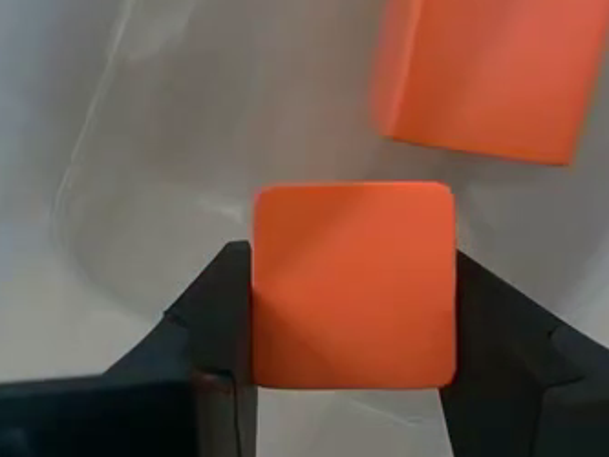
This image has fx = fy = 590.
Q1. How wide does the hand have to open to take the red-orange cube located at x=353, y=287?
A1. 3.0 cm

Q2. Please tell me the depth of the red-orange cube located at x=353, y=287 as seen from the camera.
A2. 8.5 cm

